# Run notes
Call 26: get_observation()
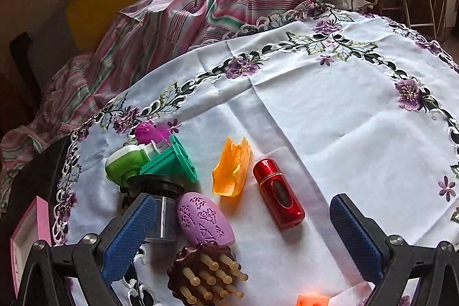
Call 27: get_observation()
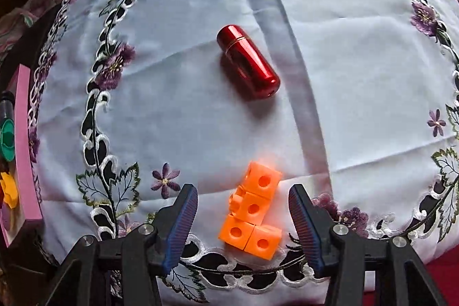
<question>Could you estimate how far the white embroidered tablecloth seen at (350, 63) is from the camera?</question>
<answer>17.0 cm</answer>
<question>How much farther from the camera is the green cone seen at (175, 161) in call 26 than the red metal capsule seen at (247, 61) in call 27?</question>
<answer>7.1 cm</answer>
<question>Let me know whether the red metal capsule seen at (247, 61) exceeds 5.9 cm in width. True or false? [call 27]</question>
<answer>false</answer>
